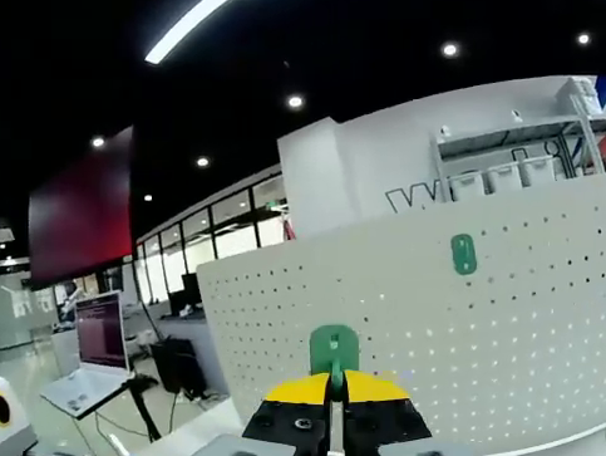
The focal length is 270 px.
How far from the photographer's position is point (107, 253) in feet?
1.77

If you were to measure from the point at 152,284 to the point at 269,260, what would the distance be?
6.41 meters

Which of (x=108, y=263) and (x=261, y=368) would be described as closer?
(x=261, y=368)

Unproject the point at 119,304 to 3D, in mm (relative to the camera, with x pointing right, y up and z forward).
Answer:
(-539, -203, 612)

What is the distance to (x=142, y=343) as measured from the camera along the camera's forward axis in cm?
382.0

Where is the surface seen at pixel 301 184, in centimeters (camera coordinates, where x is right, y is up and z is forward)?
(-1.9, 49.0, 294.4)

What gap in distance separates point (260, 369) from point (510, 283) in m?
0.40

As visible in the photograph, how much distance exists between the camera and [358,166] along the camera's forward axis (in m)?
2.86

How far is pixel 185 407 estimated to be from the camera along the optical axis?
72.60 inches

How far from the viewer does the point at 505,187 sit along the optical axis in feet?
5.37

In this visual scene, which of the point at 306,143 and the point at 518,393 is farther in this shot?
the point at 306,143

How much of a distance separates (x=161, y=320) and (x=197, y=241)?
8.604ft

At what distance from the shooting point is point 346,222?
2.66 meters

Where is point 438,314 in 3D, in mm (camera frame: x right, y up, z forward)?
(152, -97, 261)

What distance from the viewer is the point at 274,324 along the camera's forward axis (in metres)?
0.38

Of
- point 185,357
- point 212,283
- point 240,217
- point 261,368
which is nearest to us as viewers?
point 261,368

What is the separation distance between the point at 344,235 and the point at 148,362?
14.596 ft

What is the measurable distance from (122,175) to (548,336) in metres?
0.87

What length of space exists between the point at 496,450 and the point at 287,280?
410mm

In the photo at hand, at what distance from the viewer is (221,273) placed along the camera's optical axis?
44.4cm

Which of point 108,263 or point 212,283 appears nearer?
point 212,283

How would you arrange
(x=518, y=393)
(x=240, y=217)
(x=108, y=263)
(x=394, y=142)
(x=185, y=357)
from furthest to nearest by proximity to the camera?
(x=240, y=217)
(x=394, y=142)
(x=185, y=357)
(x=108, y=263)
(x=518, y=393)

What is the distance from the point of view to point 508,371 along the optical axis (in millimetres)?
208
